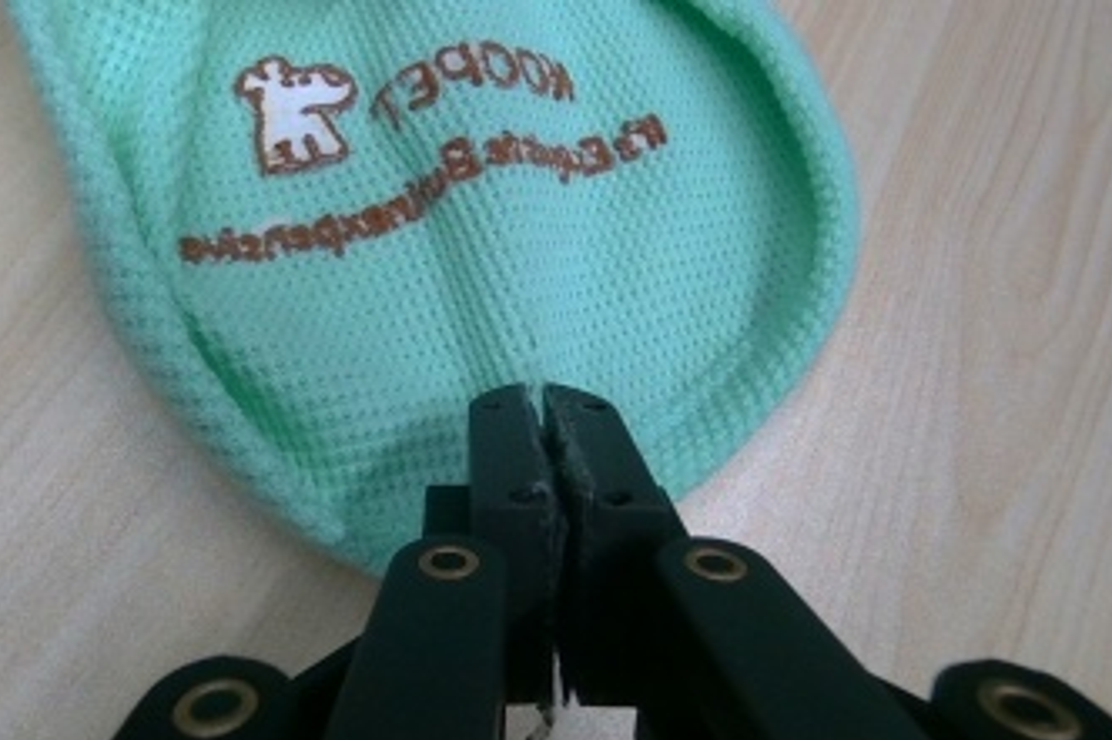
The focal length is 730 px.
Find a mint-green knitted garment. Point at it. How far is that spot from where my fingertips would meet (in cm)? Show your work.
Where the fingertips would meet: at (534, 450), depth ≈ 11.4 cm
Mint-green knitted garment: at (433, 199), depth ≈ 10.9 cm
Ahead = object depth − fingertip depth = 10.9 − 11.4 = -0.5 cm
Right of the fingertips ≈ -1.5 cm
Down from the fingertips ≈ -3.8 cm
Distance = √(ahead² + right² + down²) = √((-0.5)² + (-1.5)² + (-3.8)²) = 4.1 cm
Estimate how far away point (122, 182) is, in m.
0.098
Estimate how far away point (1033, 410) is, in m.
0.138
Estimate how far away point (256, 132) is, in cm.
11.0
